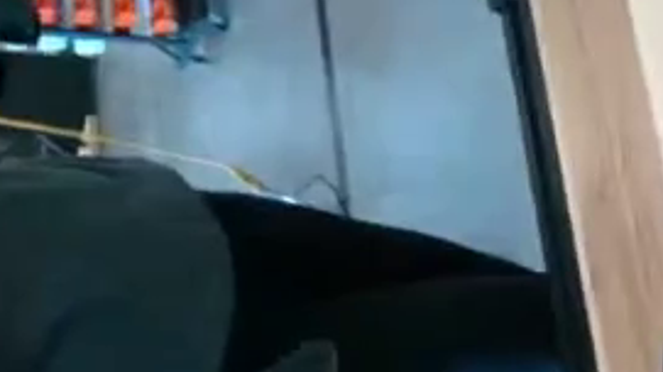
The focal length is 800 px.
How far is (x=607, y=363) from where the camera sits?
0.880ft

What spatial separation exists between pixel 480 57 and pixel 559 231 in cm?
149.0

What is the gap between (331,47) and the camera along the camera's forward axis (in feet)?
8.239

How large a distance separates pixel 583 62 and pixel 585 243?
2.64 inches

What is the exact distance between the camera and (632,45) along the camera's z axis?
0.263 m

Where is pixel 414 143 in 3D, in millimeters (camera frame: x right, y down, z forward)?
(217, -106, 2010)

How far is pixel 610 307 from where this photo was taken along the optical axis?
0.268 meters

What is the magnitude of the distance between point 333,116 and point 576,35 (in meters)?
2.214

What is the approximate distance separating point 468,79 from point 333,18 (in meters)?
0.834

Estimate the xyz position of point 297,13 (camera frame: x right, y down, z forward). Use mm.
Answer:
(-104, -588, 2807)

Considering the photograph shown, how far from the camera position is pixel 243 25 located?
3.379 metres

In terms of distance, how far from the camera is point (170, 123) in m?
4.313

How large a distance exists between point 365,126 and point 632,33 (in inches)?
79.25

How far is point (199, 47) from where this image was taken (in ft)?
12.480

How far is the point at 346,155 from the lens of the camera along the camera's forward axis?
7.852ft

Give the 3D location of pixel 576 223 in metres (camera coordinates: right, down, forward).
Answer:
(0.092, 0.014, 0.288)

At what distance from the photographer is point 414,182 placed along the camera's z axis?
2.003 meters
